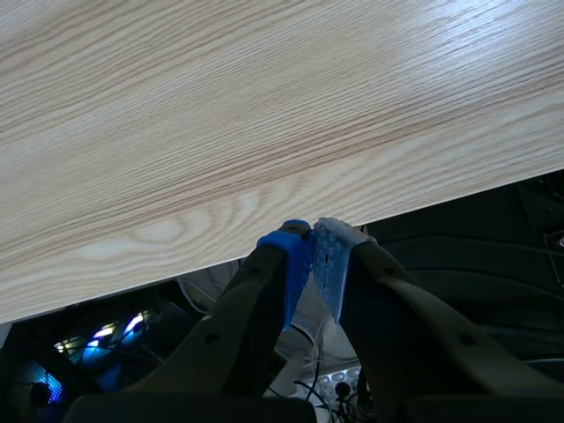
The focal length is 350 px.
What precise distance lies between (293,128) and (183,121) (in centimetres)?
6.9

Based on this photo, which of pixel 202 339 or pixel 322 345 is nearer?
pixel 202 339

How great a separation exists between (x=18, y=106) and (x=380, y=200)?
260 millimetres

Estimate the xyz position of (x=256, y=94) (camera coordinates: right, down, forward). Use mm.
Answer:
(-16, -69, 194)

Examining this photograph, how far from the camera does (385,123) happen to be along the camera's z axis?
17.4 cm

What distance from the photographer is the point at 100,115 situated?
0.738 ft

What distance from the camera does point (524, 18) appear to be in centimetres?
15.7

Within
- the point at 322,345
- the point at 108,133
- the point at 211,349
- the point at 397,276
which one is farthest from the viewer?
the point at 322,345

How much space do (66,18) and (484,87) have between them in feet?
0.868

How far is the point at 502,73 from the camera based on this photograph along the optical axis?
0.159 meters

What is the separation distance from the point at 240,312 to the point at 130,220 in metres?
0.169

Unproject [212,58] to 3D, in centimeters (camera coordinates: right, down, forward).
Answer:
(-4.2, -9.4, 20.2)

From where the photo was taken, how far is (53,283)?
0.235 metres

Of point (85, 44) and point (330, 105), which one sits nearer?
point (330, 105)

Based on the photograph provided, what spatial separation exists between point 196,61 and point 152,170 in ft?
0.232

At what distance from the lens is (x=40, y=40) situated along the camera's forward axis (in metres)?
0.241

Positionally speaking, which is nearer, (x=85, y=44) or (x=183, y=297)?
(x=85, y=44)

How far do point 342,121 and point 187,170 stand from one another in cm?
9.4

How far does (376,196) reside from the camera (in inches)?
6.90

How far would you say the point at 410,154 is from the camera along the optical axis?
17.1 centimetres

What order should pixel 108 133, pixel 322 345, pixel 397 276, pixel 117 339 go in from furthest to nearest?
pixel 322 345 → pixel 117 339 → pixel 108 133 → pixel 397 276

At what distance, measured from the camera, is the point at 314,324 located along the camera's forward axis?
36.61 inches

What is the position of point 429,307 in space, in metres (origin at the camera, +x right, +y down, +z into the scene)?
(0.031, 0.019, 0.073)
